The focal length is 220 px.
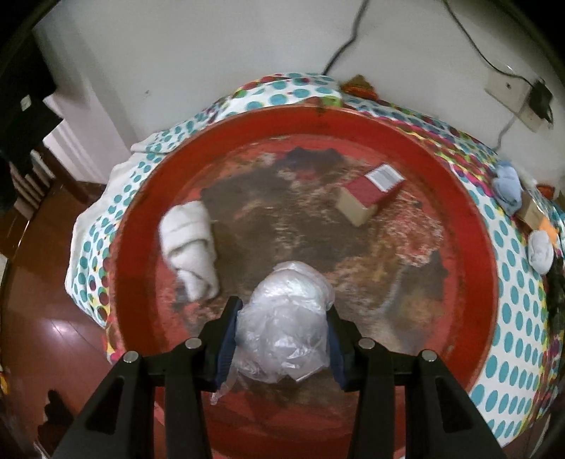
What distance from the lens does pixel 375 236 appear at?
174mm

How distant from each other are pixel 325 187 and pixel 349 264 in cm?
7.9

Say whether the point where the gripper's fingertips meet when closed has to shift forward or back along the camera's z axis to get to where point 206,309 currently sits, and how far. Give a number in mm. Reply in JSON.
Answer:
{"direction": "forward", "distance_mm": 20}

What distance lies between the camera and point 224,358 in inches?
2.98

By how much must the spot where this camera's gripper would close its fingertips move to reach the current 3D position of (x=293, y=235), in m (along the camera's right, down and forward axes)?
(0.012, -0.042, 0.046)

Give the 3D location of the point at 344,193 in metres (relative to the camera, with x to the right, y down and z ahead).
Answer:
(0.052, -0.040, 0.164)

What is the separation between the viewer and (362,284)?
0.512 feet

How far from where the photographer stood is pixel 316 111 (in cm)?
20.7

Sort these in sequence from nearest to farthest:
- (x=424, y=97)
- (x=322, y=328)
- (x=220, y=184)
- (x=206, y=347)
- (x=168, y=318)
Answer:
1. (x=206, y=347)
2. (x=322, y=328)
3. (x=168, y=318)
4. (x=220, y=184)
5. (x=424, y=97)

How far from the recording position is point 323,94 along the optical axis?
0.817ft

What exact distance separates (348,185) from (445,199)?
11.8 centimetres

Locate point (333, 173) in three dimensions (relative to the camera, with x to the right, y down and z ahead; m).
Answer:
(0.055, -0.071, 0.207)

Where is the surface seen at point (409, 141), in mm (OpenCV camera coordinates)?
(139, -109, 183)

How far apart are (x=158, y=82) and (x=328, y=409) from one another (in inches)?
25.80

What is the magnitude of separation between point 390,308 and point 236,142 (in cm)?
22.2

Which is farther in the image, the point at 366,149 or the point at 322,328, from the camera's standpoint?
the point at 366,149

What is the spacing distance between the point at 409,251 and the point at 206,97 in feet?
1.62

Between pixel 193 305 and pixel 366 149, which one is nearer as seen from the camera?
pixel 193 305

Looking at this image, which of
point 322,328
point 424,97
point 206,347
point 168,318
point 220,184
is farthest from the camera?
point 424,97

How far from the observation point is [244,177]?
20.7 centimetres

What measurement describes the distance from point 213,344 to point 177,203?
0.529ft

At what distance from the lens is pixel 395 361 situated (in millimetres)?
66

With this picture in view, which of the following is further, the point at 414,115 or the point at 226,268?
the point at 414,115

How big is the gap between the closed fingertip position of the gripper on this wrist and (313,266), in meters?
0.05

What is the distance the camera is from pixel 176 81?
355 millimetres

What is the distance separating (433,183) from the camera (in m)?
0.18

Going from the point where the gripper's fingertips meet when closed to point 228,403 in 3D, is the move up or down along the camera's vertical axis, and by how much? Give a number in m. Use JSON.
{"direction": "down", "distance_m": 0.076}
